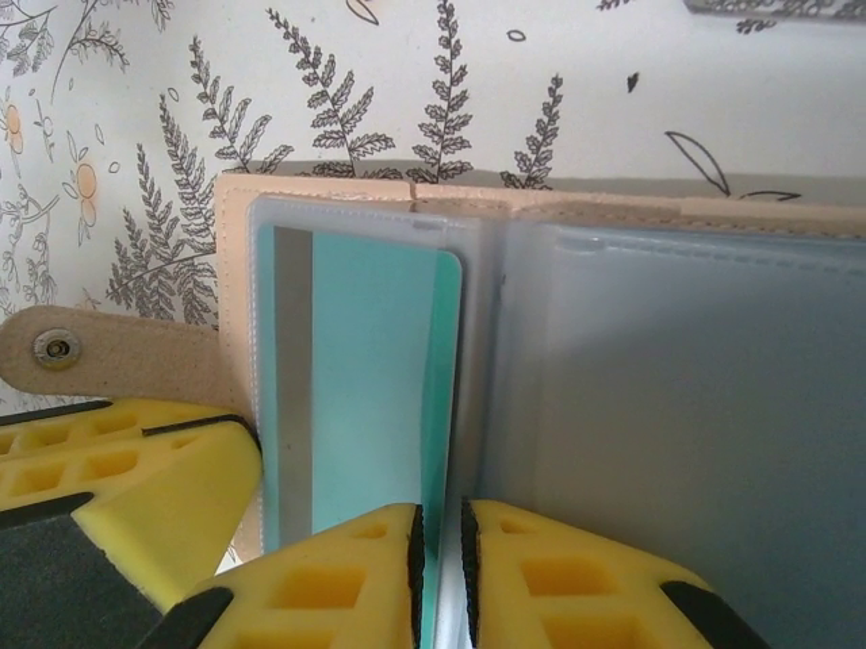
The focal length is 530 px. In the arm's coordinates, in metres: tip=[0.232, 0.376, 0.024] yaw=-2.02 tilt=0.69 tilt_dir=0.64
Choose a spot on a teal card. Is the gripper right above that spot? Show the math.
Teal card: pixel (367, 391)
Spot straight below the gripper: (450, 520)
Offset right in the image ≈ -0.020 m
Offset up in the image ≈ 0.020 m
Image right, in the arm's axes = (cos(yaw), sin(yaw)) = (cos(-2.02), sin(-2.02)) = (-0.434, -0.901)
Image up, in the arm's axes = (-sin(yaw), cos(yaw)) = (0.901, -0.434)
Move = offset right * image right + offset up * image up = -0.020 * (-0.434, -0.901) + 0.020 * (0.901, -0.434) = (0.027, 0.009) m
New position = tip + move = (0.232, 0.376) + (0.027, 0.009) = (0.259, 0.385) m
Length of the move = sqrt(0.027^2 + 0.009^2) = 0.028 m
Lined up (within 0.02 m)? 0.028 >= 0.02, so no
